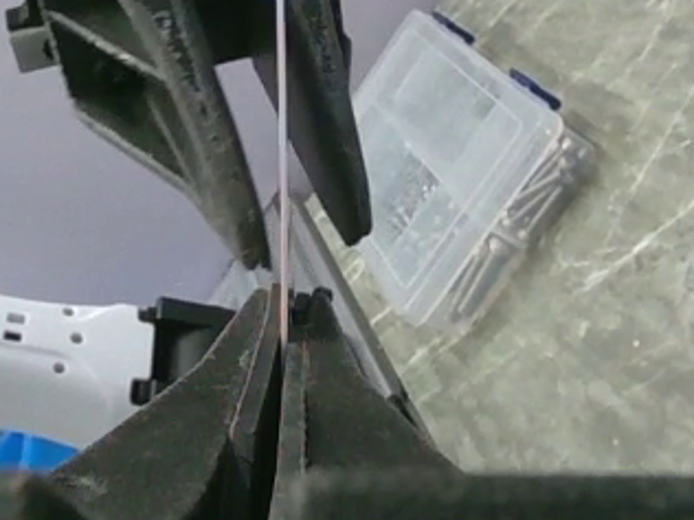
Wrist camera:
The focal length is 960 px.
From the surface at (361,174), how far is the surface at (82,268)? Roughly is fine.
0.65 metres.
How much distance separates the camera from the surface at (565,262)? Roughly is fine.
0.49 metres.
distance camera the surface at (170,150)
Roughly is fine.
0.19 metres.
